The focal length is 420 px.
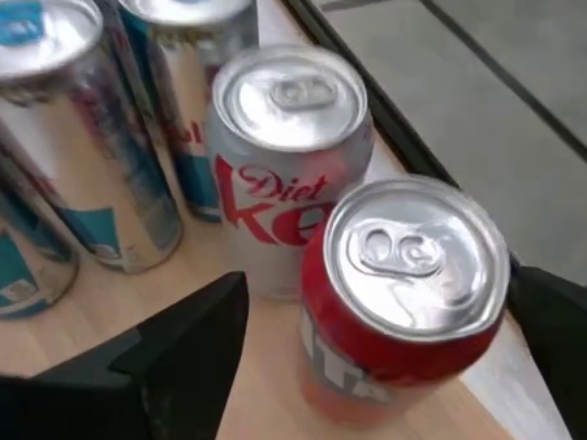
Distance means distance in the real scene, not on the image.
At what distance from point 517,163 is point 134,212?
5.305 feet

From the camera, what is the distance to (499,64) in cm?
181.9

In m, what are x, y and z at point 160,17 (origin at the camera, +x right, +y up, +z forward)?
(-0.047, 0.072, 0.157)

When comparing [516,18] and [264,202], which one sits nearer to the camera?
[264,202]

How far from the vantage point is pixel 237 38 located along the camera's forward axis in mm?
166

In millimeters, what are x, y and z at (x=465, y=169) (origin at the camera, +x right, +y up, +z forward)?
(632, 185, 1499)

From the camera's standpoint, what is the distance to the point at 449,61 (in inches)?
71.51

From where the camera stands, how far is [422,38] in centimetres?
189.8

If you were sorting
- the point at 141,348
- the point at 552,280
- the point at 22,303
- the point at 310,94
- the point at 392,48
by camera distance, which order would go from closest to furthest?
the point at 141,348, the point at 552,280, the point at 310,94, the point at 22,303, the point at 392,48

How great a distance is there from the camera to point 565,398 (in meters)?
0.081

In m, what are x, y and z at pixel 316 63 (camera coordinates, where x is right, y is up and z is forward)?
(0.009, 0.059, 0.160)

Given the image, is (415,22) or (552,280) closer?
(552,280)

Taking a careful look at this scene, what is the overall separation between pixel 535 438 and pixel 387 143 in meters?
0.245

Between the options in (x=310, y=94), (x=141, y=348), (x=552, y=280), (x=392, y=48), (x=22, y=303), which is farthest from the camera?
(x=392, y=48)

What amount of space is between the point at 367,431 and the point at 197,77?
0.589 ft

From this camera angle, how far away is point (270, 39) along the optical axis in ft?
1.457

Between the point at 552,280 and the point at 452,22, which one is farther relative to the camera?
the point at 452,22

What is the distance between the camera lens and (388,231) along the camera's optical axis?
0.121 m

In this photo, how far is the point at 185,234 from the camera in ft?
0.860

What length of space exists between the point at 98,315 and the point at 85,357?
0.186 metres

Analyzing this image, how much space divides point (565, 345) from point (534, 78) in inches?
82.14

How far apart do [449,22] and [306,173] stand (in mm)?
2178

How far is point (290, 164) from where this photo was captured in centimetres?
14.2
